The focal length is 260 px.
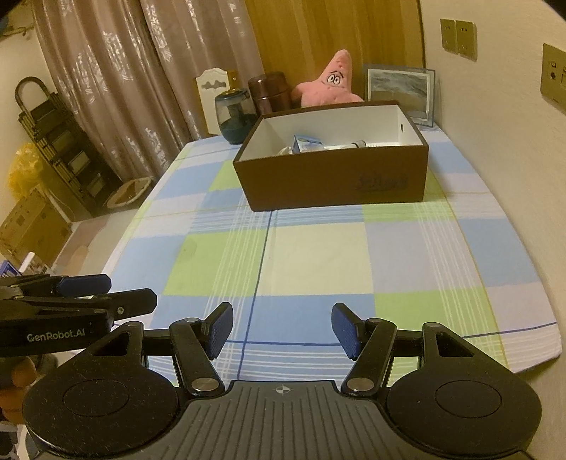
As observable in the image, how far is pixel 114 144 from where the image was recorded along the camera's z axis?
181.2 cm

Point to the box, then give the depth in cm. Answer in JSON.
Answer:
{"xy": [336, 177], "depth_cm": 44.0}

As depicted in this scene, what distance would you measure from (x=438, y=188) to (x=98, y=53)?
220.2 cm

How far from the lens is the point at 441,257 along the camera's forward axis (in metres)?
0.356

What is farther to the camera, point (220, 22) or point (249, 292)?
point (220, 22)

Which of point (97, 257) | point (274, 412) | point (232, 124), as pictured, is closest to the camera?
point (274, 412)

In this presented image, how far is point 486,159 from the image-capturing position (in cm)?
41.9

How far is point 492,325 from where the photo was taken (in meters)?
0.260

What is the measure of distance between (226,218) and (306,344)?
319mm

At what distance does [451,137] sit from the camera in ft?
1.868

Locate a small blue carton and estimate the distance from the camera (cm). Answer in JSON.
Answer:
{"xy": [305, 143], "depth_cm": 57.3}

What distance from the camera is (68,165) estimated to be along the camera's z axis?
1.627 meters

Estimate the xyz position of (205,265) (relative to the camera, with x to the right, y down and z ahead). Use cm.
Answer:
(-13.7, 3.5, 46.1)

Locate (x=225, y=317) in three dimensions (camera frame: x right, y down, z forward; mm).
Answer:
(-26, 33, 116)

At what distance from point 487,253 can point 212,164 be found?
71.0 centimetres

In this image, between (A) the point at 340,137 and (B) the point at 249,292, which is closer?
(B) the point at 249,292

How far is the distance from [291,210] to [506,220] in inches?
16.86

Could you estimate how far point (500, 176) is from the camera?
375 mm

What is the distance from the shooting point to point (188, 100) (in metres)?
1.527
